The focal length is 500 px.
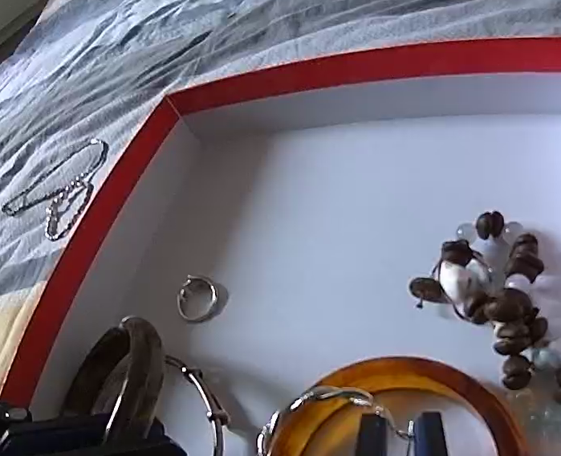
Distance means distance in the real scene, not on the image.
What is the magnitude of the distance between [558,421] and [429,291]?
0.060 metres

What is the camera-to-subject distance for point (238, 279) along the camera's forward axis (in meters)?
0.199

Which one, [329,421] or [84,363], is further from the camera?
[84,363]

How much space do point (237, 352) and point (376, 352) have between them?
53 mm

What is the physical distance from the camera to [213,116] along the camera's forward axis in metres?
0.258

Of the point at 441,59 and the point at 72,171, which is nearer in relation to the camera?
the point at 441,59

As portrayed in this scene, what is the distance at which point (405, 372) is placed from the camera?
13.3 centimetres

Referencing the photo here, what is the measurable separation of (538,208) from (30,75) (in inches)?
36.53

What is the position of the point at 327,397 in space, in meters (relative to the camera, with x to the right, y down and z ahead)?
(0.013, 0.050, 0.139)

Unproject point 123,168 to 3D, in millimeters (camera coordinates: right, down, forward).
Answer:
(-78, -30, 234)

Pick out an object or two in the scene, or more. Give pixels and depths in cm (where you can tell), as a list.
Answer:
- red box [374,67]: 20.7 cm
- beaded bracelet [504,304]
- amber bangle [510,424]
- silver ring [200,298]
- dark bangle [126,367]

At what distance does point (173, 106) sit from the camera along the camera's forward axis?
0.261m

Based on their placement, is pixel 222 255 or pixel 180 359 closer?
pixel 180 359

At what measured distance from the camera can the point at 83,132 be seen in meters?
0.411

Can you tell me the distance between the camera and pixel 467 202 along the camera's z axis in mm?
174

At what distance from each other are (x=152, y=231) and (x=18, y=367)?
0.096m

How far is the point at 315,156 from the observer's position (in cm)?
22.9

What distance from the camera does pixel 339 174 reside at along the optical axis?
0.700ft
